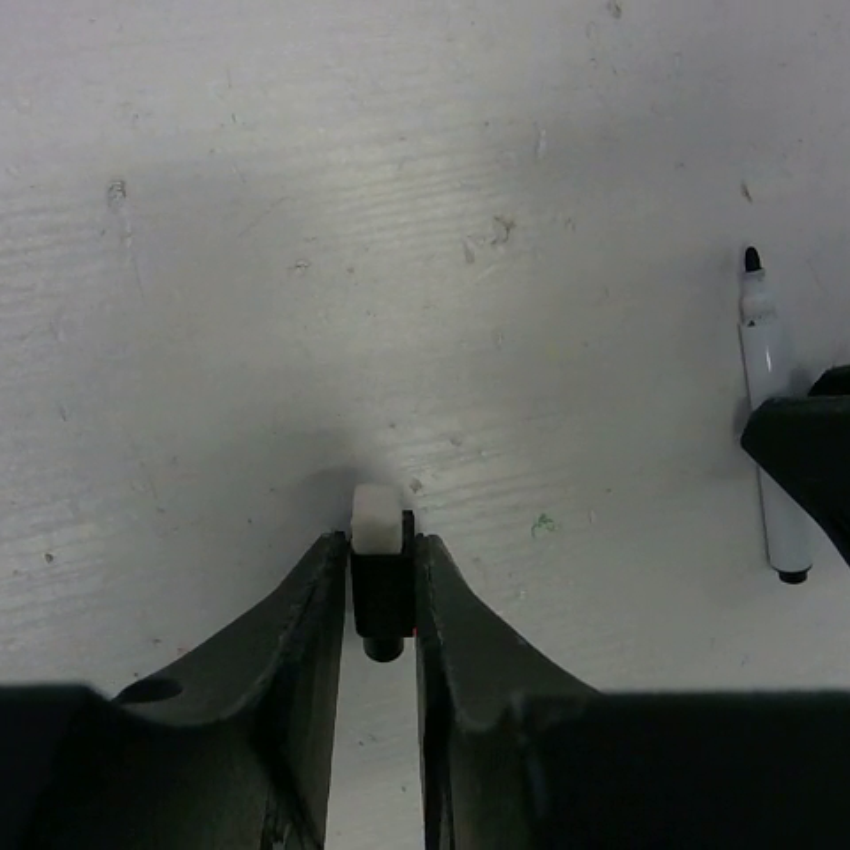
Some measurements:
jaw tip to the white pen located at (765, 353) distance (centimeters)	10.2
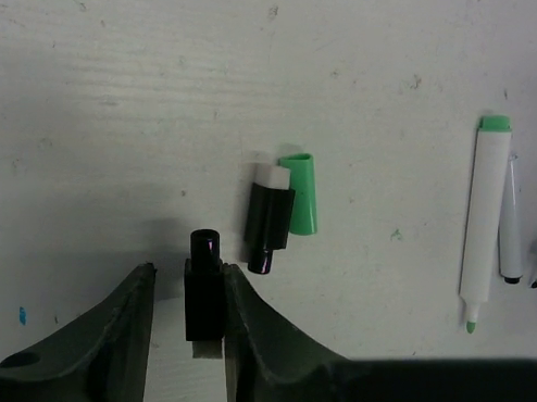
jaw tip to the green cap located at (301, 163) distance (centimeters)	5.5
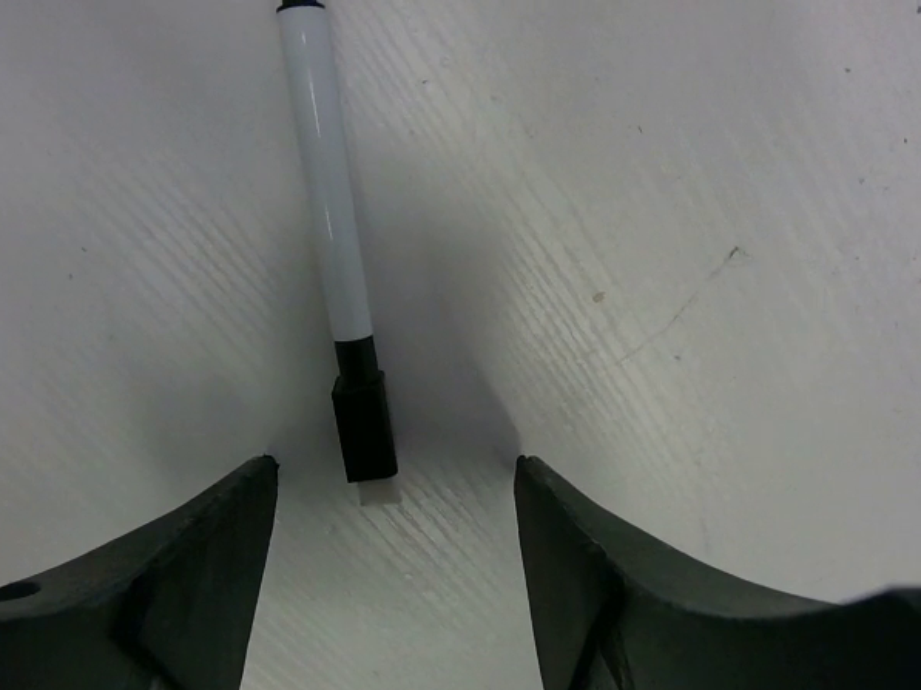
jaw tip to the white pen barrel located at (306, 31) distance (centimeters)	9.9
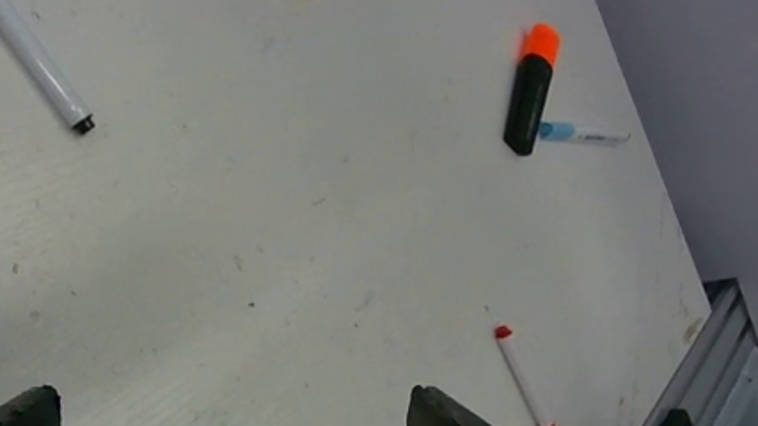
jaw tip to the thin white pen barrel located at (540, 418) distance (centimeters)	34.9
